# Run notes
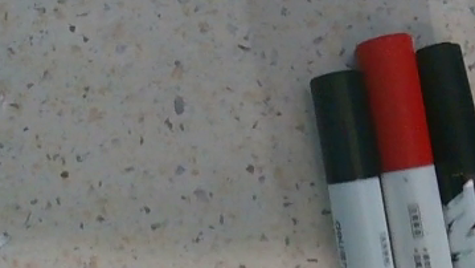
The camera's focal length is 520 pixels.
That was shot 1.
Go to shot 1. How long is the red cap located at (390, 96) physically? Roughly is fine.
4 cm
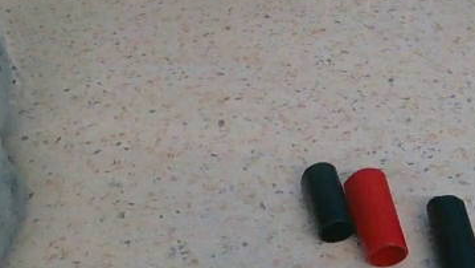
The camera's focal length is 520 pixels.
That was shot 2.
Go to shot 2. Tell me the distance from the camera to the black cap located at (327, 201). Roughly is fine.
20 cm
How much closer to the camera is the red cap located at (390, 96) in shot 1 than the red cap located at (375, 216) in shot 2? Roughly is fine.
5 cm
